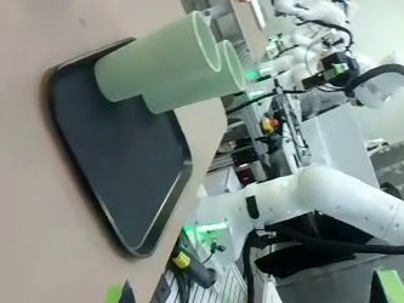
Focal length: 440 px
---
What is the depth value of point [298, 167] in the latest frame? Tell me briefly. 262.1 centimeters.
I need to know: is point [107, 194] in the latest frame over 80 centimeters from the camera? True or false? false
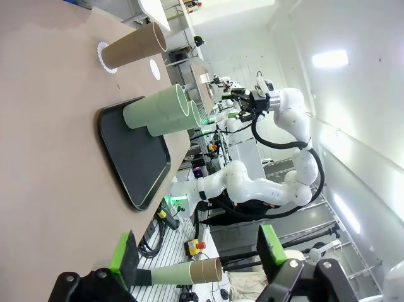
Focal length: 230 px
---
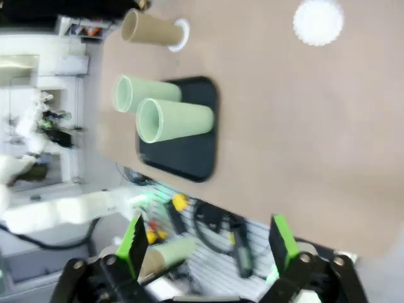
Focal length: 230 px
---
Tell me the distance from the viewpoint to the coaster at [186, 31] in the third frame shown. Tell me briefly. 55.9 centimeters, roughly.
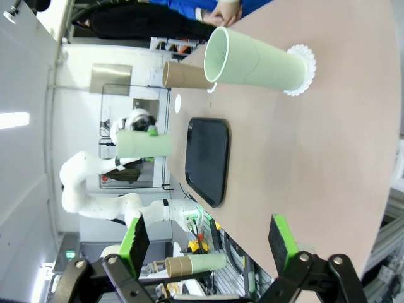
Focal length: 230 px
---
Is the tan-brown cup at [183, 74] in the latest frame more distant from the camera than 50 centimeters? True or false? true
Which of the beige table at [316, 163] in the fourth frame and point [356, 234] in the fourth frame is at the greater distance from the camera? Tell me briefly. The beige table at [316, 163] in the fourth frame sits farther back.
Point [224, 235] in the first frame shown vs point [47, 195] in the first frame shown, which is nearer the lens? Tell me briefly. That would be point [47, 195] in the first frame shown.
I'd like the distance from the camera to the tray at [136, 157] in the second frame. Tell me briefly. Estimated at 59.0 centimeters.
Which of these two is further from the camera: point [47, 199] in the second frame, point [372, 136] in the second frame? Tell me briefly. Point [372, 136] in the second frame sits farther back.
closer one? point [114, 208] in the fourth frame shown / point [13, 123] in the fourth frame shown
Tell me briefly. It's point [114, 208] in the fourth frame shown.
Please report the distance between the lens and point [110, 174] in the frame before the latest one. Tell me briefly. I'd estimate 301.3 centimeters.
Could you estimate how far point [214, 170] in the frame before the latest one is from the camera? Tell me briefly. Its depth is about 54.9 centimeters.
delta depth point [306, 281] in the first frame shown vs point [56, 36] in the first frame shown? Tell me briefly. Roughly 370.8 centimeters farther from the camera.
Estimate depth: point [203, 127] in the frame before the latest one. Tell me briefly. It's 51.1 centimeters away.
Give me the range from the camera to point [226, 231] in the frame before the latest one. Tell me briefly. Estimated at 73.5 centimeters.
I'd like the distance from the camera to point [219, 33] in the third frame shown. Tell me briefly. Its depth is about 48.7 centimeters.
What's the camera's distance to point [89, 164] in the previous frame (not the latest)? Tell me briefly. Depth: 363.4 centimeters.
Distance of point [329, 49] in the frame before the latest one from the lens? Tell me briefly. About 32.7 centimeters from the camera.
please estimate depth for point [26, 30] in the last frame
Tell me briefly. That's 200.6 centimeters.
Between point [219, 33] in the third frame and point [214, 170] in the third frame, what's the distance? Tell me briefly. Approximately 32.8 centimeters.
